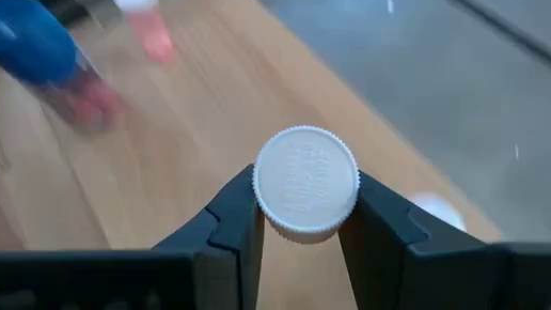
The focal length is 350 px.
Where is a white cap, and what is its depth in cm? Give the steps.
Location: (305, 182)
Endpoints: (266, 143), (343, 220)
Size in pixels = √((343 − 266)² + (220 − 143)²) = 109 px
Real size ≈ 2.6 cm
Distance from the camera = focal length × real size ÷ size in pixels = 350 × 2.6 ÷ 109 = 8.3 cm
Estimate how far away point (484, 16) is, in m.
1.599
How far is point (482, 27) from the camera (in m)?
1.571
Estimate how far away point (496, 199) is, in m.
1.203
